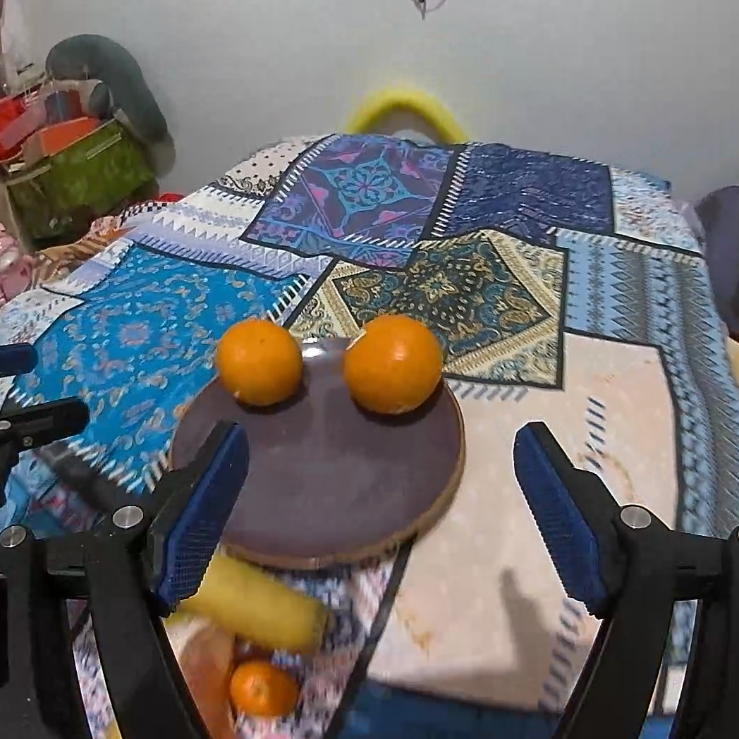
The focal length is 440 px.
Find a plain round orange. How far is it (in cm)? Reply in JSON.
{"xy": [259, 362], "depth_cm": 29.3}
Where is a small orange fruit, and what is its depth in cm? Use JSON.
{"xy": [261, 688], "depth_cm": 14.9}
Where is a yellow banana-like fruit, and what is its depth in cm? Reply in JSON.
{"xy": [257, 608], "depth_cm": 16.9}
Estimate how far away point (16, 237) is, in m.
1.249
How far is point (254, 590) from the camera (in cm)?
17.6
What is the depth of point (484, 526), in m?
0.233
